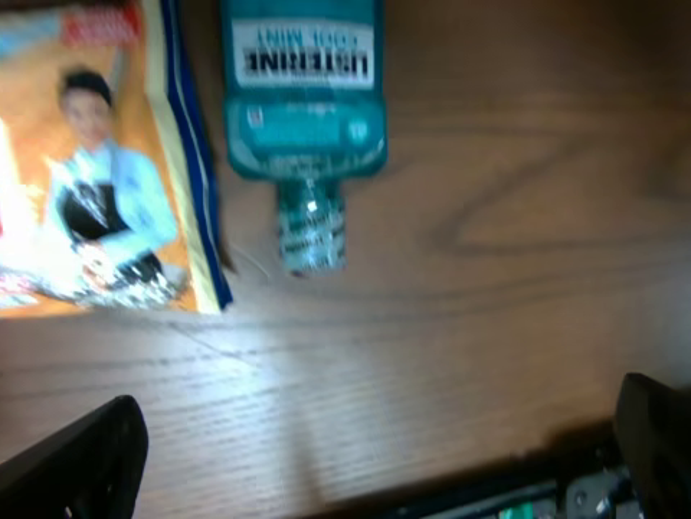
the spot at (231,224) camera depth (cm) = 23.3
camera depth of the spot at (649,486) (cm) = 8.0
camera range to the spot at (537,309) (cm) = 28.0
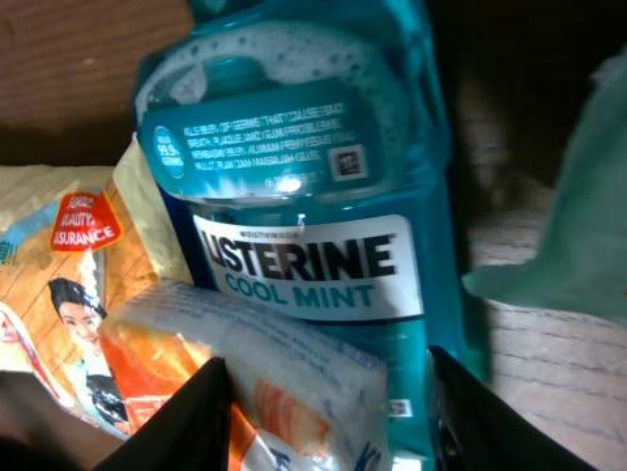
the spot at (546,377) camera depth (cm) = 12.0
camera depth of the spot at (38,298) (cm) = 12.6
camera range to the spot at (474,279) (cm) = 8.2
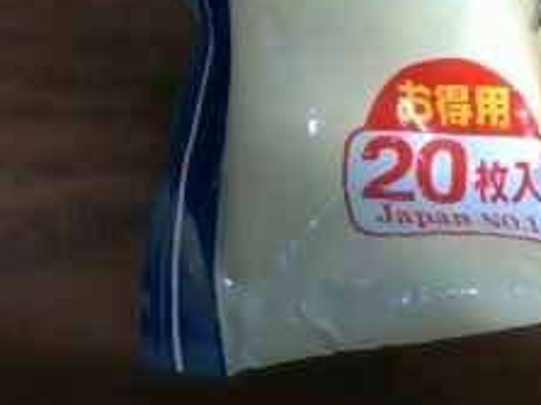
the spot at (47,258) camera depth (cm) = 15.0
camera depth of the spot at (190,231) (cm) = 12.0
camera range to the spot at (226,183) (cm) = 12.3
